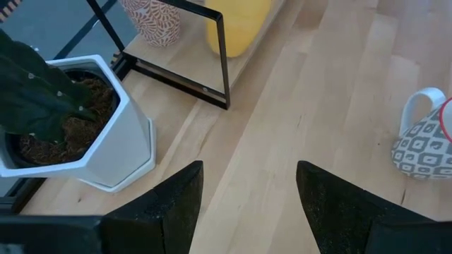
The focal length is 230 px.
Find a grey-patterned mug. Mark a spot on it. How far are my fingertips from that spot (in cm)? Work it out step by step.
Where the fingertips would meet: pixel (249, 169), depth: about 11.0 cm
Grey-patterned mug: pixel (421, 152), depth: about 27.2 cm
Forward = object depth - fingertip depth = 27.2 - 11.0 = 16.2 cm
Right of the fingertips: about 22.3 cm
Down from the fingertips: about 0.8 cm
Total distance = sqrt(forward^2 + right^2 + down^2) = sqrt(16.2^2 + 22.3^2 + 0.8^2) = 27.6 cm
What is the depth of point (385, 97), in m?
0.378
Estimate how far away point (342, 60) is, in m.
0.415
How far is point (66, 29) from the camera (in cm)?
167.8
